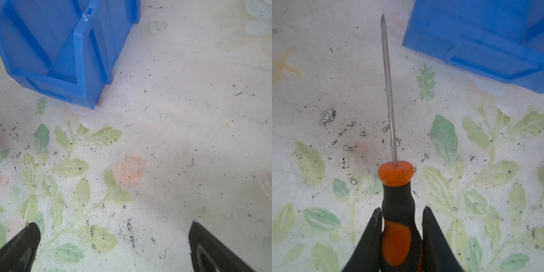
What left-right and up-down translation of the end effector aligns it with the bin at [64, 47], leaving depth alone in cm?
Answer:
left: 9.7, up: 10.8
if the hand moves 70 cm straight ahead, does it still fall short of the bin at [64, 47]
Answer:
No.
